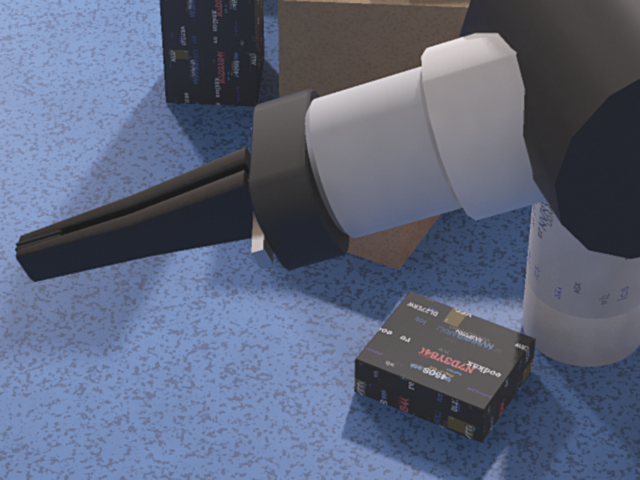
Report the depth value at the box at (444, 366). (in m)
1.149 metres
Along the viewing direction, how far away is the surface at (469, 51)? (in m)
0.779 metres
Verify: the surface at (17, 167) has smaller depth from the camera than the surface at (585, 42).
nope
